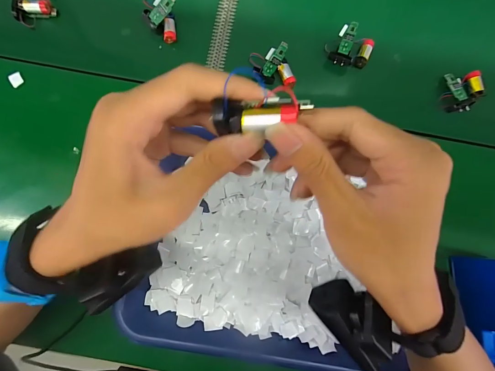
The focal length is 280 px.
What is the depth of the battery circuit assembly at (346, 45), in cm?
38.7
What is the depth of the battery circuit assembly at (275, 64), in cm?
36.7
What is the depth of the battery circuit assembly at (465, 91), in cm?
38.9
